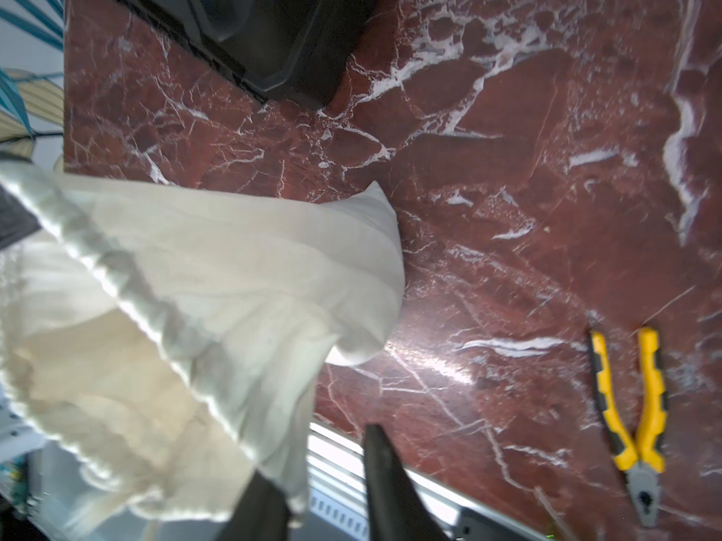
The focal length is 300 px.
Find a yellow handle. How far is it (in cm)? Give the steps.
Position in the image: (652, 425)
Edge pixels: (650, 465), (653, 329)
Apparent size = sqrt((653 - 650)^2 + (465 - 329)^2) = 136 px
True size ≈ 11.9 cm
Depth = focal length * true size / apparent size = 300 * 11.9 / 136 = 26.2 cm
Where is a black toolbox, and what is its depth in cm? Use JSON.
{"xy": [279, 46], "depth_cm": 23.3}
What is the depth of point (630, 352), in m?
0.285
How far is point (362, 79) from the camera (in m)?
0.337
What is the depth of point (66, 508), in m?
0.684
